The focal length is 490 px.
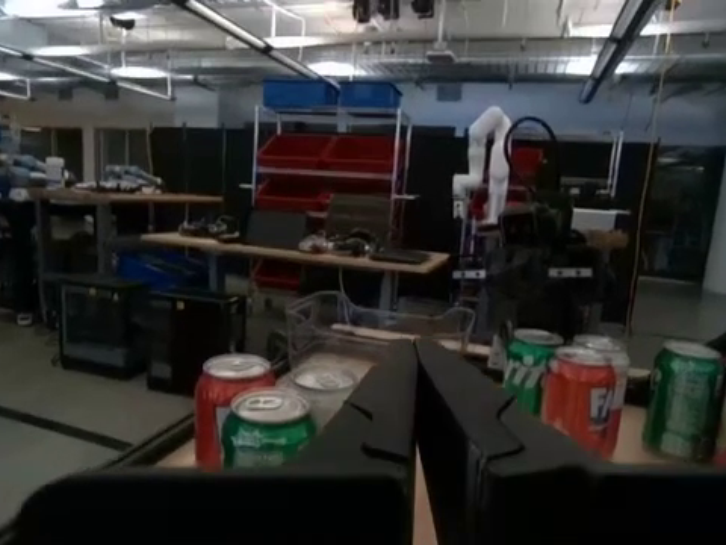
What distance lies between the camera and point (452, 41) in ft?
13.837

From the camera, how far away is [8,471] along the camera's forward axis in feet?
5.828

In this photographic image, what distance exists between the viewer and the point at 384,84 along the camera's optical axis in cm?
404.0

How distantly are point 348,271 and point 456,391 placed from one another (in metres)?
3.088

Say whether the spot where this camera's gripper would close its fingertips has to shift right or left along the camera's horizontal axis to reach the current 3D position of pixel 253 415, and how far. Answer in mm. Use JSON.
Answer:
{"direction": "left", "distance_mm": 80}

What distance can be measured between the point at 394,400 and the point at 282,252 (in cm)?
292.9

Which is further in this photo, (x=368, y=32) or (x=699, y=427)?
(x=368, y=32)

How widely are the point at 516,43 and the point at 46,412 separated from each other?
429.2 centimetres

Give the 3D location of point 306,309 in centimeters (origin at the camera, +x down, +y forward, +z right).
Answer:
(5.5, 72.1, -8.3)

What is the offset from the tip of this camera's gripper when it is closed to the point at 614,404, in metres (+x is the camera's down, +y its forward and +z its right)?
(0.111, 0.372, 0.240)

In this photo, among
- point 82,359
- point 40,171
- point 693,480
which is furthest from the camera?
point 40,171

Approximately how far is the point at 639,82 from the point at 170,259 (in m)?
4.321

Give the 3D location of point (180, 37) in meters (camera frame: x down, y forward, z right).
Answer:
(-2.091, 4.346, -1.621)

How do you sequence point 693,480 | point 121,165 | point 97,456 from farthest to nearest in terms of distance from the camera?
point 121,165 > point 97,456 > point 693,480

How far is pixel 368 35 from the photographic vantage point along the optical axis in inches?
162.56

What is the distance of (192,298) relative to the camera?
8.623 ft

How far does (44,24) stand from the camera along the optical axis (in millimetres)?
4357

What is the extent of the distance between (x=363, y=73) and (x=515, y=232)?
14.231 ft

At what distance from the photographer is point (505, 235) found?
24.16 inches

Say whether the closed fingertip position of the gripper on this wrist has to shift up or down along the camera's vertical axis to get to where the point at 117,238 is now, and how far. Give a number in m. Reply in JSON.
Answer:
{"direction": "up", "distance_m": 0.259}

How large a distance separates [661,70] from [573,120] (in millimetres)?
779

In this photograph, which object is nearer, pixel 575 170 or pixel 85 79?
pixel 575 170

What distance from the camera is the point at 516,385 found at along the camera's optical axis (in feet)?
1.767

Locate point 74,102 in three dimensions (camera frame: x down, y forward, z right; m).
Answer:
(-1.693, 4.852, -2.868)

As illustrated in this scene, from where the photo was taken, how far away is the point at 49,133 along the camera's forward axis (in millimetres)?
4631

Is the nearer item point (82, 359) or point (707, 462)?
point (707, 462)

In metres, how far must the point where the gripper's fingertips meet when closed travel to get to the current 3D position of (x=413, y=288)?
3.516
